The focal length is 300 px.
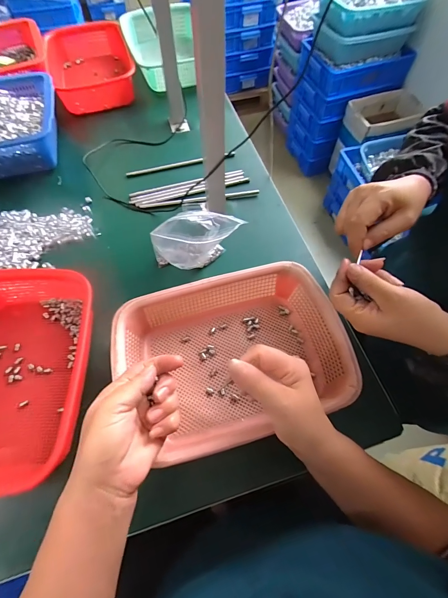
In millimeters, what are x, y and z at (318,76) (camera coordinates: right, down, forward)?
(470, -1109, 1505)

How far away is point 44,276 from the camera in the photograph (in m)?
0.459

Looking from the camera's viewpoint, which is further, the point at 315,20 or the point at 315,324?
the point at 315,20

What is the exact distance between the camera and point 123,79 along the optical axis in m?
0.746

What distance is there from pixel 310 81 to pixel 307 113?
0.143m

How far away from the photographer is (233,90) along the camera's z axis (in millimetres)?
2093

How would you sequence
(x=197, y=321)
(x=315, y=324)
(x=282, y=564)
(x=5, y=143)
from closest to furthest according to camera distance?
(x=282, y=564), (x=315, y=324), (x=197, y=321), (x=5, y=143)

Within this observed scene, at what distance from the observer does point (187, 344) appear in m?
0.469

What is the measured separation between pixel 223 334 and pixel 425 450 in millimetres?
870

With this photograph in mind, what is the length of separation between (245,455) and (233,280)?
0.248 meters

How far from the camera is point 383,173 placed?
38.4cm

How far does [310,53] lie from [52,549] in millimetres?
2053

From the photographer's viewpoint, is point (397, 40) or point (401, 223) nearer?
point (401, 223)

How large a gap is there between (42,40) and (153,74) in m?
0.301

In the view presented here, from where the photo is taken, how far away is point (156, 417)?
29.7 centimetres

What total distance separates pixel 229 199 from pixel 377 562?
0.592m

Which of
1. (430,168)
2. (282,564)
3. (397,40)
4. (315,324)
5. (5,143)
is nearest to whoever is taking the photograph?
(282,564)

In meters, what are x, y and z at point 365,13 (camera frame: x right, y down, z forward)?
(0.586, -1.180, 1.248)

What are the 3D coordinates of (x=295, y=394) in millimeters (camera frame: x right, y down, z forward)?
(66, 87, 278)

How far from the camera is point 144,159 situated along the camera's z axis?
0.669 metres

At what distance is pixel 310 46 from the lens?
5.034ft

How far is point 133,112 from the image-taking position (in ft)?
2.572

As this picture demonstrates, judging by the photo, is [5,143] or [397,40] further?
[397,40]
